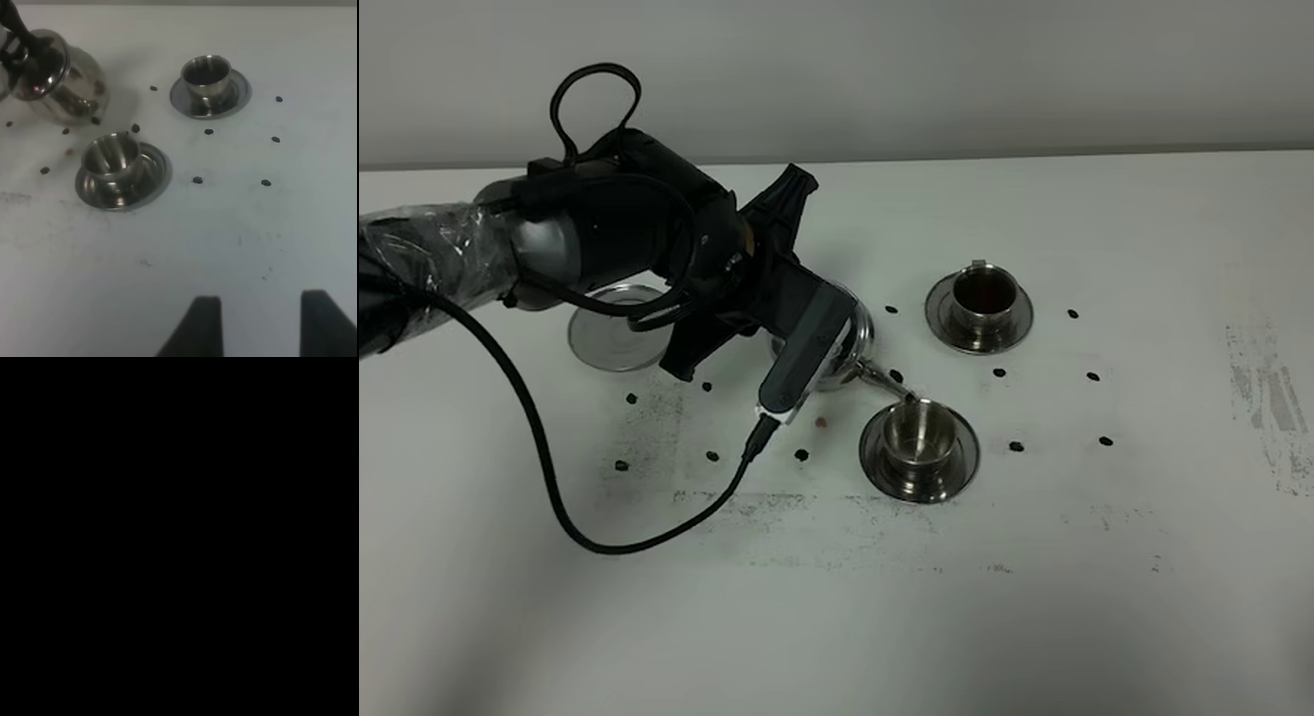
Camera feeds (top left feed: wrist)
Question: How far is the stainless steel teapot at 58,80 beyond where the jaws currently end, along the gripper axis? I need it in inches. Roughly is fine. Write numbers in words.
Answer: Fourteen inches

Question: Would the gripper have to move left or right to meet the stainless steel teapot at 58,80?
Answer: Left

